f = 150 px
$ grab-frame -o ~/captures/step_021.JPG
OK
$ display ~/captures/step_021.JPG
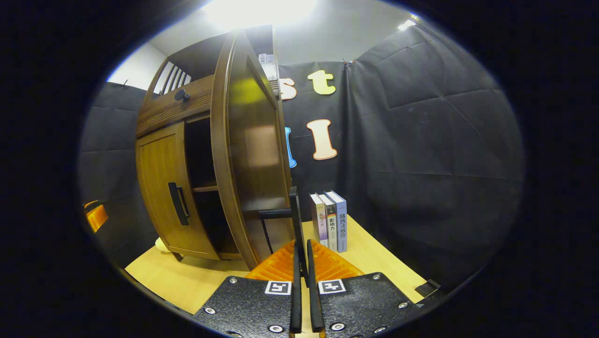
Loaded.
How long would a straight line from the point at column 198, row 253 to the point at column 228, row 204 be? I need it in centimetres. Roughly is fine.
51
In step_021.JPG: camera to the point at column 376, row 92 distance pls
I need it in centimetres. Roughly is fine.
70
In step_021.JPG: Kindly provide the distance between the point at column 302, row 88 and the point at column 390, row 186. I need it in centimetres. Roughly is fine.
105
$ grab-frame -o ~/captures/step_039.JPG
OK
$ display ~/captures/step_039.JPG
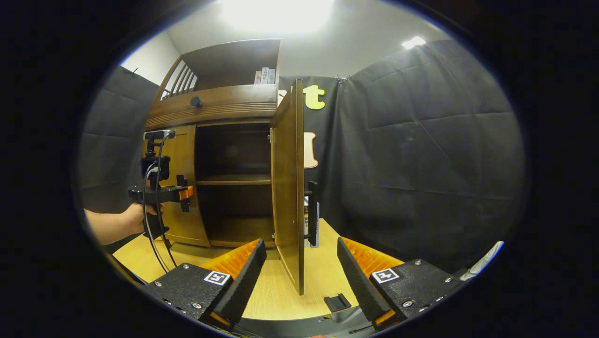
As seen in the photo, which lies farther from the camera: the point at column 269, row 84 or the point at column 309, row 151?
point at column 309, row 151
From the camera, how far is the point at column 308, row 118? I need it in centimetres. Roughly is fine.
123
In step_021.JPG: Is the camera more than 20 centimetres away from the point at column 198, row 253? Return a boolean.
true
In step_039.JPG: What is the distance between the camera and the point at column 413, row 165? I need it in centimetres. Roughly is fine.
55
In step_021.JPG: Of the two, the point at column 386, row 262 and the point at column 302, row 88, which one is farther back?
point at column 302, row 88
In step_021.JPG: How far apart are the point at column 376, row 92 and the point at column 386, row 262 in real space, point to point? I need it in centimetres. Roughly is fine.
96
